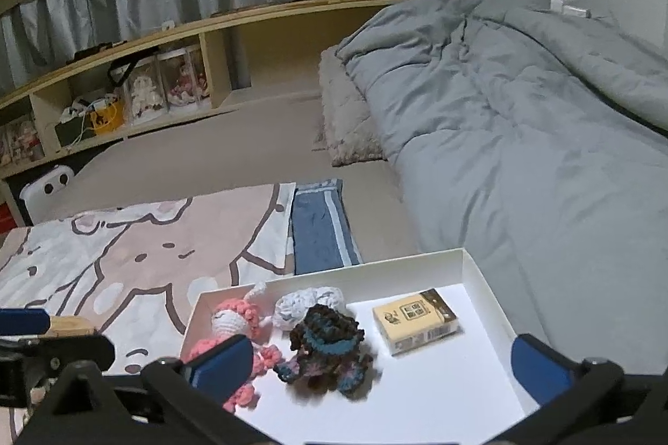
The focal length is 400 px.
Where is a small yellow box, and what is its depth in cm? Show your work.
Location: (413, 321)
Edge pixels: (380, 334), (449, 307)
Size in the image = √((449 − 380)² + (334 − 307)²) = 74 px
Physical size ≈ 7.6 cm
Distance from the camera = focal length × physical size / size in the image = 400 × 7.6 / 74 = 41.1 cm
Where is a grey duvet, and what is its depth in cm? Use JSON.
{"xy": [566, 134], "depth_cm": 48.9}
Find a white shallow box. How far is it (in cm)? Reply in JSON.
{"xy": [484, 292], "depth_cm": 40.5}
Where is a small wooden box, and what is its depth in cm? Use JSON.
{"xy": [73, 324], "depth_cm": 39.9}
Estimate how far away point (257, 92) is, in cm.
124.6
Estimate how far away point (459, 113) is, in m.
0.639
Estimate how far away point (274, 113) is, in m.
1.063
